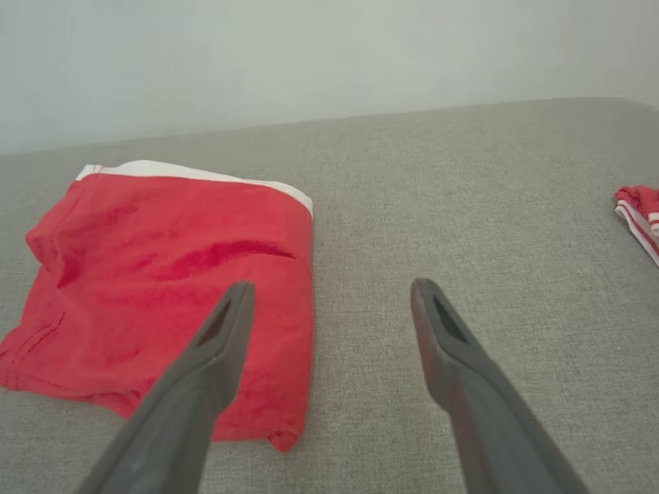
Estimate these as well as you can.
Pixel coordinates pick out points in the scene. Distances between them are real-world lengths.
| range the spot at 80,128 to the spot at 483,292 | 63 centimetres. |
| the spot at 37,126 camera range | 61 centimetres. |
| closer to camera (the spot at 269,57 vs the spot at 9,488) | The spot at 9,488. |
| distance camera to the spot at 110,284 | 21 centimetres. |
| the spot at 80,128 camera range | 61 centimetres. |
